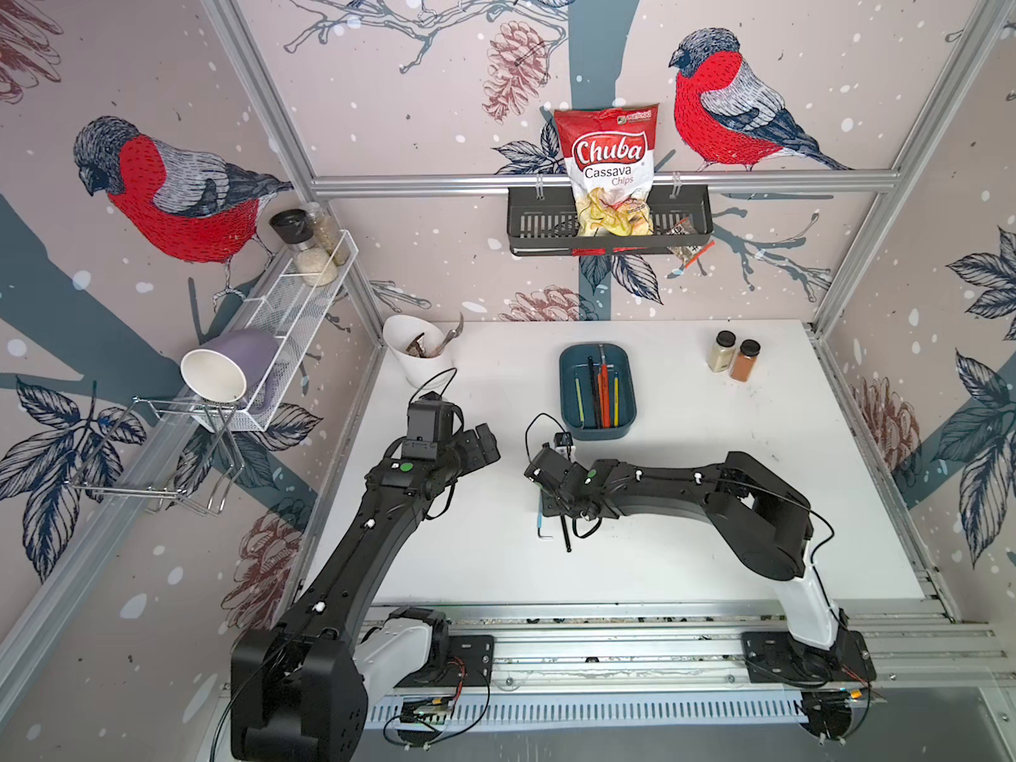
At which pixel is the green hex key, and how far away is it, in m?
(580, 394), 1.095 m
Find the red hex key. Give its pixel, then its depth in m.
(605, 373), 1.114 m
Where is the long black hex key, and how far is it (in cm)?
(590, 358), 113.0 cm
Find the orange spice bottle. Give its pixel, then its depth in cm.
(743, 369), 110.0 cm
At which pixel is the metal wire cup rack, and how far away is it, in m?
(187, 451), 0.684 m
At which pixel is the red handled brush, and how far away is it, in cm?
(674, 274), 118.5 cm
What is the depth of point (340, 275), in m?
0.89
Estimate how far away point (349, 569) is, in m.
0.47
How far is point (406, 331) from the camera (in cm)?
106.1
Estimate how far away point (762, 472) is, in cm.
54.9
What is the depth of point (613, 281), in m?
1.20
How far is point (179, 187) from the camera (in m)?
0.68
